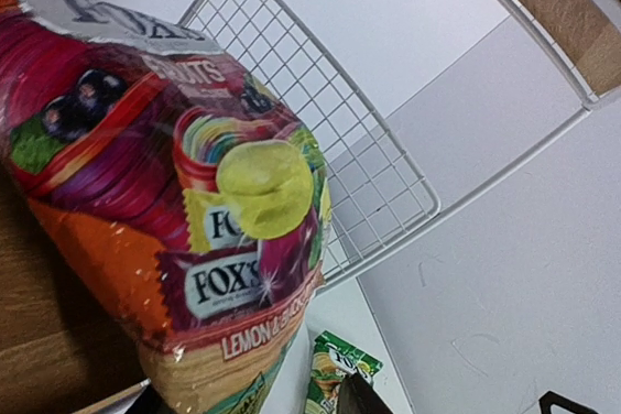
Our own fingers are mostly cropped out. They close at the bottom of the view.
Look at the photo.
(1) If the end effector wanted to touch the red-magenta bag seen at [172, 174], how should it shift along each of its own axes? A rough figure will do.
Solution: left by 0.02 m; up by 0.06 m; forward by 0.01 m
